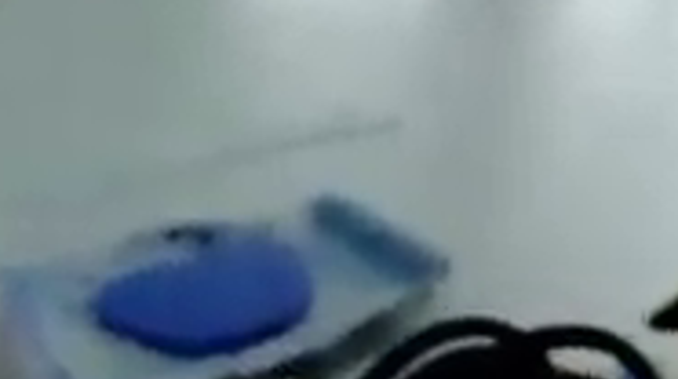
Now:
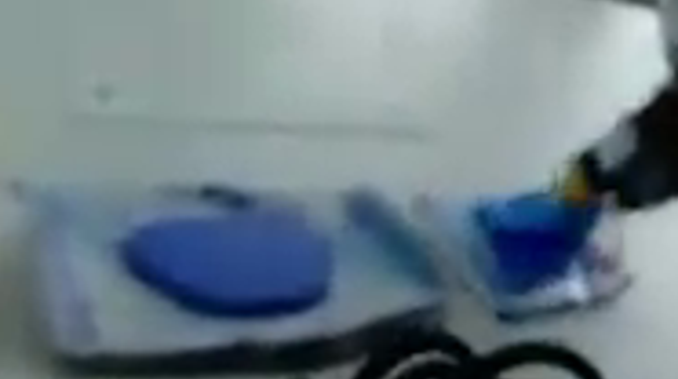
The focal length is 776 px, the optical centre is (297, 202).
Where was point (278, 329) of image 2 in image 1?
[263, 355]
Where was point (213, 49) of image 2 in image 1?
[159, 91]
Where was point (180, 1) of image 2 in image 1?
[120, 51]
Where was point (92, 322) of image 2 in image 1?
out of view
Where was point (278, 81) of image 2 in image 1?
[229, 108]
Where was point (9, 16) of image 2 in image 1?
out of view
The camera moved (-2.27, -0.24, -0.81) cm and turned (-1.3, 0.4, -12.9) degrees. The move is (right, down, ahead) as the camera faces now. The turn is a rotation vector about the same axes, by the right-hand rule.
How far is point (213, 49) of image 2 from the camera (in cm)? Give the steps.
In image 1: (159, 91)
Lens distortion: small
Without the rotation = (159, 91) rotated by (1.3, -0.4, 12.9) degrees = (183, 44)
Shift in x = 183 − 213 = -30 px
Pixels from centre = 183 − 297 = -114 px
Depth = (focal length × move right − pixels from centre × move ahead) / shift = (776 × (-2.27) − (-114) × (-0.81)) / (-30) = (-1761.52 − 92.34) / (-30) = -1853.86 / (-30) = 61.8 cm
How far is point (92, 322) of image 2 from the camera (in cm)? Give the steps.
In image 1: out of view, so can't triangulate
Estimated depth ≈ 30.4 cm
